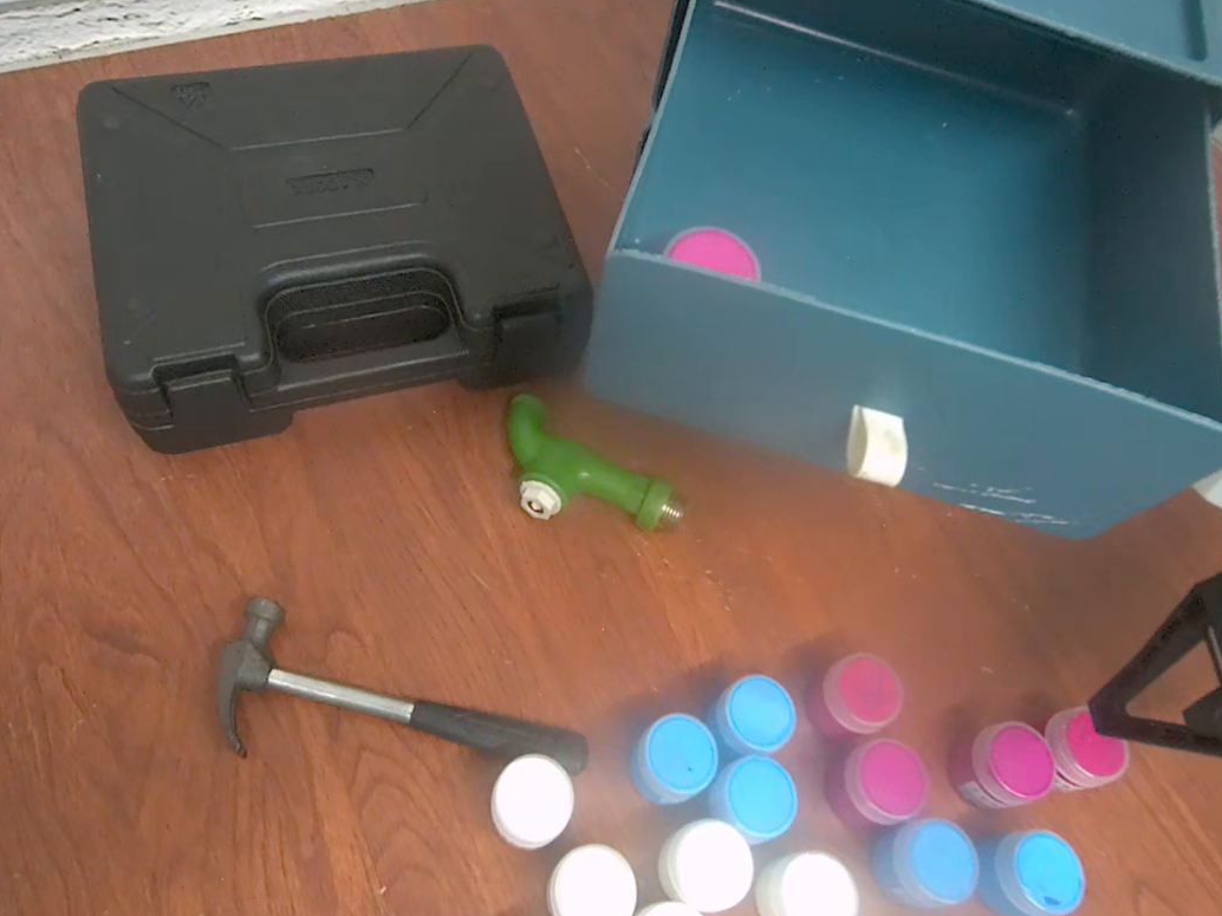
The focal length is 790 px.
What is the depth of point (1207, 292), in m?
0.246
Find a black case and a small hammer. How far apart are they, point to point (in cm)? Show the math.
Black case: pixel (327, 229), depth ≈ 39.8 cm
Small hammer: pixel (501, 736), depth ≈ 36.4 cm
Offset in the image plane ≈ 24.7 cm
Depth offset = 39.8 - 36.4 = 3.4 cm
Total distance = sqrt(offset in the image plane^2 + depth offset^2) = sqrt(24.7^2 + 3.4^2) = 24.9 cm
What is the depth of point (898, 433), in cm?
23.3
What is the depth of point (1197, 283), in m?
0.251
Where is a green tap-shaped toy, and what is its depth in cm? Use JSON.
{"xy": [564, 471], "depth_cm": 40.9}
